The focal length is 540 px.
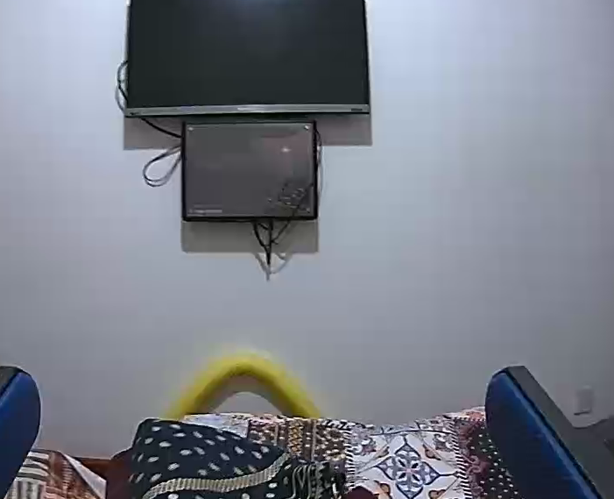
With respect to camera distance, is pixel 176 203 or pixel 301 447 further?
pixel 176 203

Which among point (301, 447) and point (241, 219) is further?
point (241, 219)

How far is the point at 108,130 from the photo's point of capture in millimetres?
1570

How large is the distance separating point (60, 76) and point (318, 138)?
0.859 meters

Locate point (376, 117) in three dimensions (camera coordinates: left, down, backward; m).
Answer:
(-0.222, -0.414, -1.649)

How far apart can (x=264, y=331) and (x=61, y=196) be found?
77.4cm

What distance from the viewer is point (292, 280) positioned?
65.52 inches

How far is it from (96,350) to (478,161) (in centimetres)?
138.8

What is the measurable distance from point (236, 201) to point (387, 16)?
2.576 feet

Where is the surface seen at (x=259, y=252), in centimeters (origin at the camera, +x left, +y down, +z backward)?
(14.5, 0.8, -164.7)

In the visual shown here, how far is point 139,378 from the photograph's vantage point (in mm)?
1638

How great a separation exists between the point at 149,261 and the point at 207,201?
0.278 metres

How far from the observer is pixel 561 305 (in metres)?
1.773

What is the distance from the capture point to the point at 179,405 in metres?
1.624

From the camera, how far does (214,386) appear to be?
5.346 ft

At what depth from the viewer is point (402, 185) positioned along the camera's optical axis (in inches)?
65.95

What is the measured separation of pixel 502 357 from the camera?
176.4 cm

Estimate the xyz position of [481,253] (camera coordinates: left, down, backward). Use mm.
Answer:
(-580, 15, -1722)

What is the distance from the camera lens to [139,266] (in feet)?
5.291

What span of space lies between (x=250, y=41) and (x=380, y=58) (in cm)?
42.2
